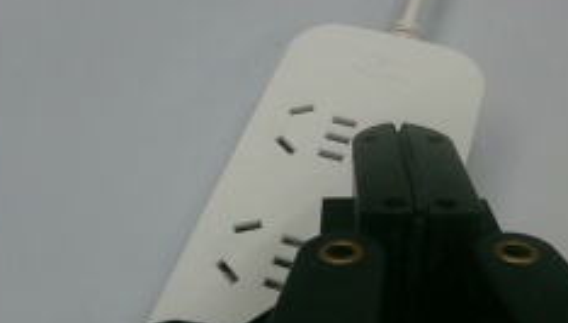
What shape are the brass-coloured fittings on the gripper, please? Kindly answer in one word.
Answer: Round
Find which of point column 527, row 258 and the power strip located at column 333, row 163 lies farther from the camera. Use a full sentence.
Answer: Between point column 527, row 258 and the power strip located at column 333, row 163, the more distant from the lens is the power strip located at column 333, row 163.
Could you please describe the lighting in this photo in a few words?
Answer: Dim and fairly even
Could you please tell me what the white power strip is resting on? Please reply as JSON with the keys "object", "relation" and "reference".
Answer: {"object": "white power strip", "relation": "on", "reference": "plain grey surface"}
